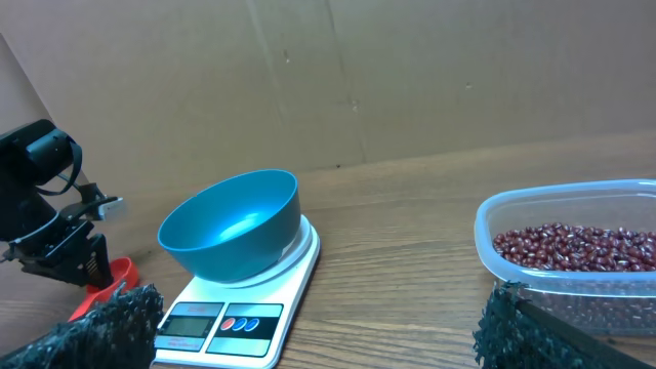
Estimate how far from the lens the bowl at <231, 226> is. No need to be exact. Estimated at 46 cm.
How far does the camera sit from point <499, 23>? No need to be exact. Around 47 cm.
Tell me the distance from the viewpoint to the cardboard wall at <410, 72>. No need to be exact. Close to 54 cm.
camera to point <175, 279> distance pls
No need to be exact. I'd estimate 47 cm.
